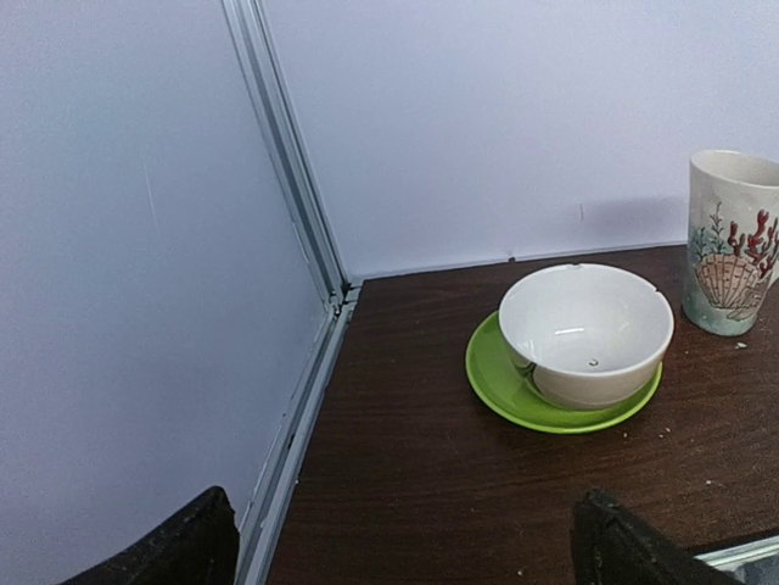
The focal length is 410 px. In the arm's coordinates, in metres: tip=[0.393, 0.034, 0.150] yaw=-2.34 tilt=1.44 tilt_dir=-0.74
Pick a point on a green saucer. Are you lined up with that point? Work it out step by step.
Green saucer: at (497, 380)
Spot straight below the gripper: below the image
Error right in the image ≈ 0.043 m
Error up in the image ≈ 0.167 m
Image right, in the arm's axes = (cos(yaw), sin(yaw)) = (cos(-2.34), sin(-2.34)) = (-0.696, -0.718)
Image up, in the arm's axes = (-sin(yaw), cos(yaw)) = (0.718, -0.696)
Move = error right × image right + error up × image up = 0.043 × (-0.696, -0.718) + 0.167 × (0.718, -0.696) = (0.090, -0.147) m
New position = tip + move = (0.393, 0.034) + (0.090, -0.147) = (0.483, -0.113) m
Distance to move = √(0.090² + (-0.147)²) = 0.172 m
Lined up (within 0.02 m)? 0.172 ≥ 0.02, so no
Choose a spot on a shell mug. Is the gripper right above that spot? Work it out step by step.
Shell mug: at (735, 240)
Spot straight below the gripper: below the image
Error right in the image ≈ 0.239 m
Error up in the image ≈ 0.170 m
Image right, in the arm's axes = (cos(yaw), sin(yaw)) = (cos(-2.34), sin(-2.34)) = (-0.696, -0.718)
Image up, in the arm's axes = (-sin(yaw), cos(yaw)) = (0.718, -0.696)
Move = error right × image right + error up × image up = 0.239 × (-0.696, -0.718) + 0.170 × (0.718, -0.696) = (-0.044, -0.290) m
New position = tip + move = (0.393, 0.034) + (-0.044, -0.290) = (0.349, -0.256) m
Distance to move = √((-0.044)² + (-0.290)²) = 0.293 m
Lined up (within 0.02 m)? 0.293 ≥ 0.02, so no
